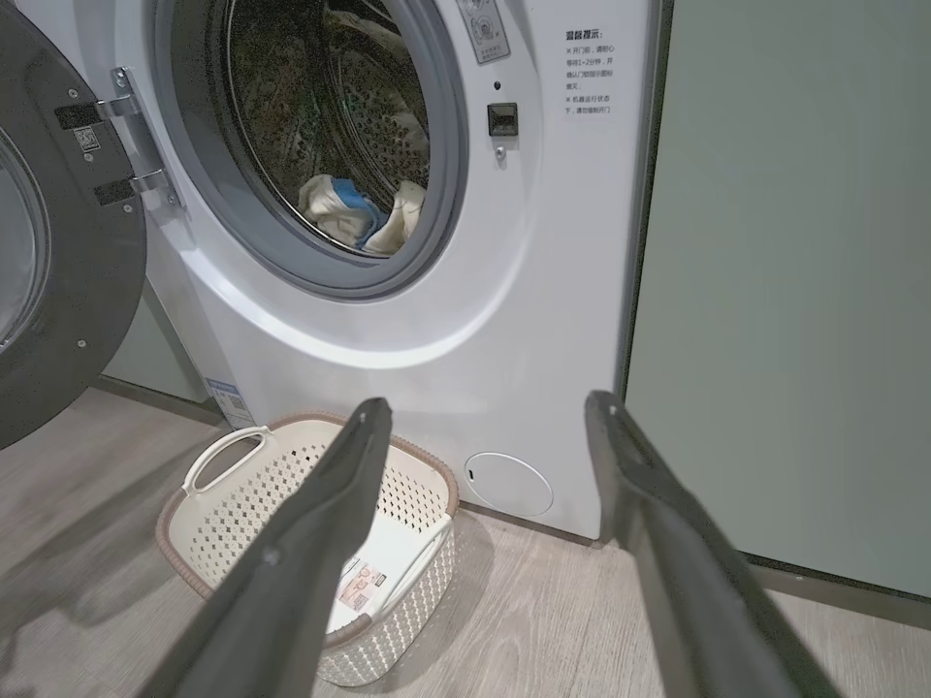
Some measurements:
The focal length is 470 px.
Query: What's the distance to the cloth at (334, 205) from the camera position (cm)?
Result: About 53.3cm.
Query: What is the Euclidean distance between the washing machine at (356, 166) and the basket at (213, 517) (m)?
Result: About 0.427m.
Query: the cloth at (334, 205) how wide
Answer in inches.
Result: About 3.5in.
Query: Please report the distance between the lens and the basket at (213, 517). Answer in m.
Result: About 0.532m.
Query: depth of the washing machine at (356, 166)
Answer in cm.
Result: About 51.7cm.
